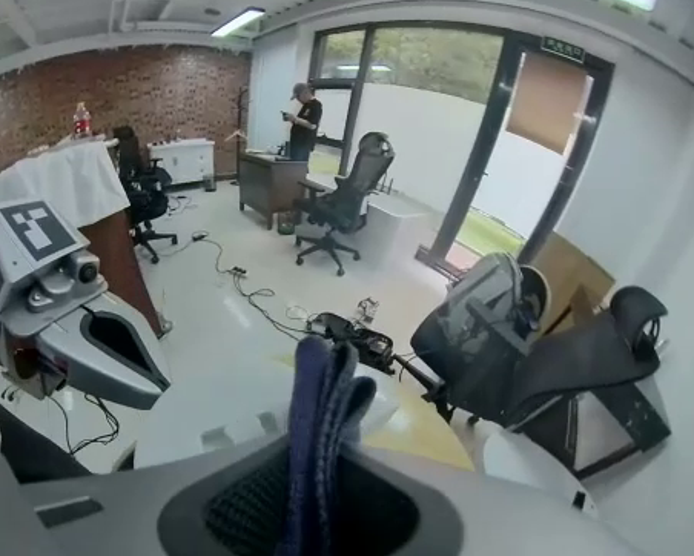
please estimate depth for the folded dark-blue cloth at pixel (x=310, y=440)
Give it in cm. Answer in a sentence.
Looking through the camera, the folded dark-blue cloth at pixel (x=310, y=440) is about 7 centimetres away.
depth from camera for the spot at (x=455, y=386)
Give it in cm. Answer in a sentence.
Looking through the camera, the spot at (x=455, y=386) is about 75 centimetres away.
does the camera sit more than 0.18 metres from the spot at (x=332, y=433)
no
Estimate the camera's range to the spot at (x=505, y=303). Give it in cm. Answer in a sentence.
Measured from the camera, the spot at (x=505, y=303) is 70 centimetres away.
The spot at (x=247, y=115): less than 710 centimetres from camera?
yes
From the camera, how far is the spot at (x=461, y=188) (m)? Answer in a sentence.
The spot at (x=461, y=188) is at a depth of 2.22 metres.
